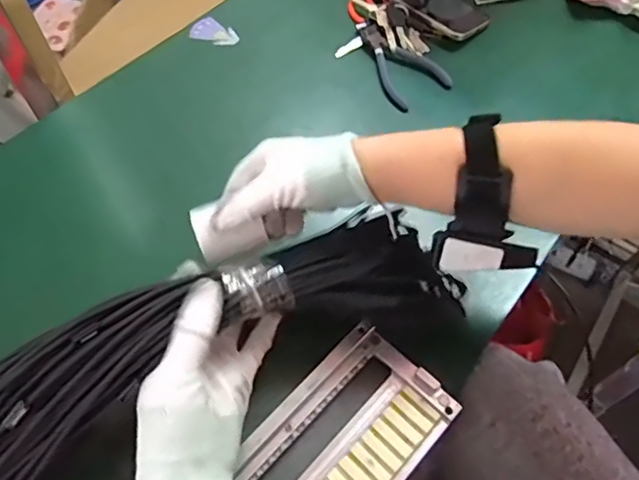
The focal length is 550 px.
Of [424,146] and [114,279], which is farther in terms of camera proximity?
[114,279]

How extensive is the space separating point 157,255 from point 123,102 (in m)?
0.20

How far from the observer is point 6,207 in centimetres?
60.7

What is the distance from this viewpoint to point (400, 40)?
2.096 ft

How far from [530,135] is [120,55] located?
1401 mm

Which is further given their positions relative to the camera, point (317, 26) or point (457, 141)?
point (317, 26)

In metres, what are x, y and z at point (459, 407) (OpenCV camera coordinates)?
(0.107, 0.125, 0.432)

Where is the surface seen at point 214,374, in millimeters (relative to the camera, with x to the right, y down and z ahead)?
(-76, 96, 411)

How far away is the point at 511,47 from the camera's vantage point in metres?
0.64

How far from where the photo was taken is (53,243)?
0.64 meters

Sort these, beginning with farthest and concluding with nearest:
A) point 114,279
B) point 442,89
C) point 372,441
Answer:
1. point 114,279
2. point 442,89
3. point 372,441

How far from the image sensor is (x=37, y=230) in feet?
2.06

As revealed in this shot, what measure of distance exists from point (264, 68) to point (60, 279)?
1.135 ft

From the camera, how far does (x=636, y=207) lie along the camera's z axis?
1.082ft

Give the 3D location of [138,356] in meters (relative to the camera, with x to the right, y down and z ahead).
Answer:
(-0.122, 0.077, 0.380)

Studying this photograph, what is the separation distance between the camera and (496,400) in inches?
17.02

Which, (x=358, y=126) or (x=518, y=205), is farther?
(x=358, y=126)

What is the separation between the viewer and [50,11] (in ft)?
5.13

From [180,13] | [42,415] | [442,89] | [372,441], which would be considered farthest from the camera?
[180,13]

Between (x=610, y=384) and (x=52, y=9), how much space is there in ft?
5.48

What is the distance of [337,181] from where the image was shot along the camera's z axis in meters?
0.40

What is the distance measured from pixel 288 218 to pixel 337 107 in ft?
0.79

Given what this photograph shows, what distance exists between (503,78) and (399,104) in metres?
0.14
